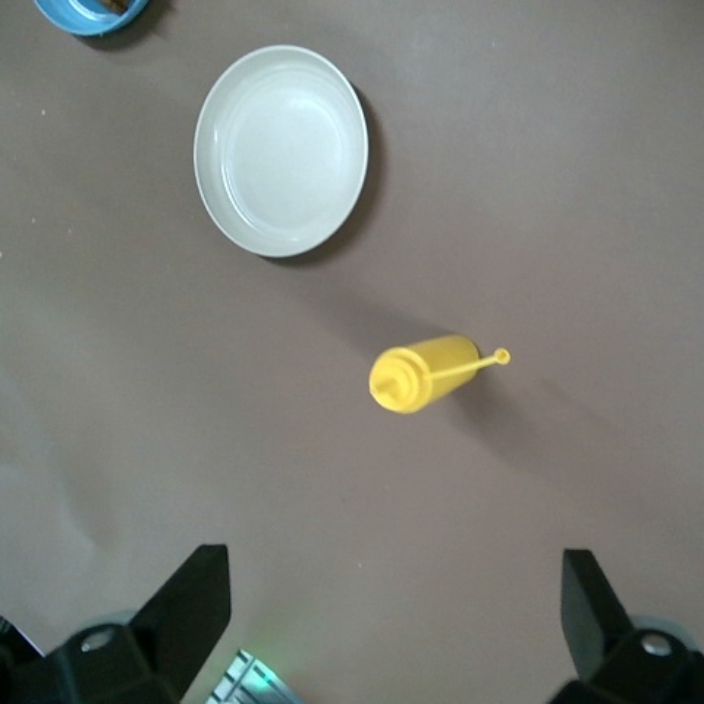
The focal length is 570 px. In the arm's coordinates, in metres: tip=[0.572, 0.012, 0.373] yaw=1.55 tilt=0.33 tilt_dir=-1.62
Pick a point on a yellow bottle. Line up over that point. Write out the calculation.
Yellow bottle: at (412, 374)
Where the gripper would land: (556, 377)
Offset right in the image ≈ -0.082 m
Offset up in the image ≈ 0.019 m
Image right, in the arm's axes = (cos(yaw), sin(yaw)) = (cos(1.55), sin(1.55)) = (0.021, 1.000)
Image up, in the arm's axes = (-sin(yaw), cos(yaw)) = (-1.000, 0.021)
Move = offset right * image right + offset up * image up = -0.082 * (0.021, 1.000) + 0.019 * (-1.000, 0.021) = (-0.021, -0.082) m
Target = tip + move = (0.572, 0.012) + (-0.021, -0.082) = (0.551, -0.070) m
Distance to move = sqrt((-0.021)^2 + (-0.082)^2) = 0.085 m
Lined up before the move (within 0.02 m)? 0.085 >= 0.02, so no
